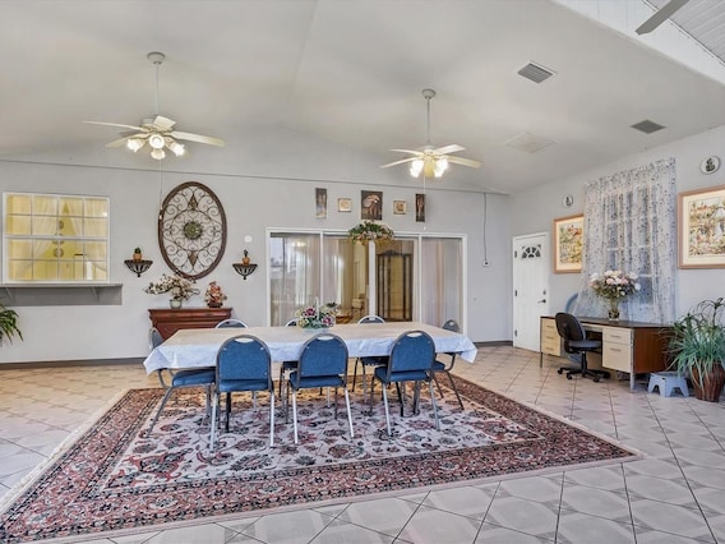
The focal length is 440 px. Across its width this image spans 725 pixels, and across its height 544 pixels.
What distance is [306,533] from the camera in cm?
220

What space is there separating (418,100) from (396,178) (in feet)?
7.63

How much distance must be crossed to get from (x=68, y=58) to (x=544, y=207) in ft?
21.7

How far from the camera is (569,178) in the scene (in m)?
6.75

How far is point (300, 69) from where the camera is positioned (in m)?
5.04

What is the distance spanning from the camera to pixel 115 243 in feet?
21.3

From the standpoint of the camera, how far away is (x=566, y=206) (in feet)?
22.5

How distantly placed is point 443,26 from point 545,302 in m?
4.91

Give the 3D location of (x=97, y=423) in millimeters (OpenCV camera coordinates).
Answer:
(-2317, 1324, 3870)

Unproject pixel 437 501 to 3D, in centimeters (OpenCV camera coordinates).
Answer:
(43, 130, 252)

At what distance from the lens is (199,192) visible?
6801 mm

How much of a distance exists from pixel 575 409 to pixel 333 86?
4.43 meters

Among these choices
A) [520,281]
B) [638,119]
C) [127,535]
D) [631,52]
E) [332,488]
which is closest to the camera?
[127,535]

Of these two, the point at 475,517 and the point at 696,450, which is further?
the point at 696,450

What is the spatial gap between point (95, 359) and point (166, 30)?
188 inches

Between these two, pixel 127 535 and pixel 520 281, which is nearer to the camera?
pixel 127 535

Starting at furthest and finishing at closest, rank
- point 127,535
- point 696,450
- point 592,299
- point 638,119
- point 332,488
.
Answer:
point 592,299, point 638,119, point 696,450, point 332,488, point 127,535

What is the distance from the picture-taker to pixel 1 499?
2.53 meters

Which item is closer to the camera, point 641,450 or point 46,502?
point 46,502

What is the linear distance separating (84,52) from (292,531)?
4335 mm

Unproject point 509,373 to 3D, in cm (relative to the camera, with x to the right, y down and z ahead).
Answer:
(198, 136, 593)

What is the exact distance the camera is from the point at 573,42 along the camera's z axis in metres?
3.78

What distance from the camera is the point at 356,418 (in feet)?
13.1
